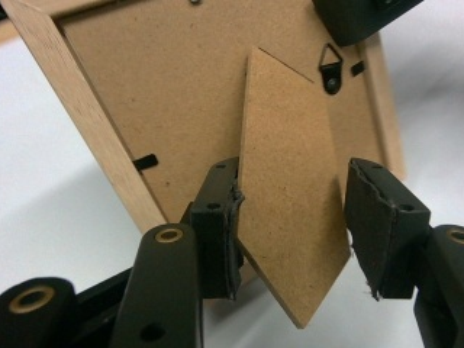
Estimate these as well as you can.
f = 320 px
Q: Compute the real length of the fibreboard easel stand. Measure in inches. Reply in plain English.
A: The object referred to as the fibreboard easel stand is roughly 3.3 in long.
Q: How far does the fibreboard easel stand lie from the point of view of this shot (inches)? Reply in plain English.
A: The distance from the camera to the fibreboard easel stand is 3.3 in.
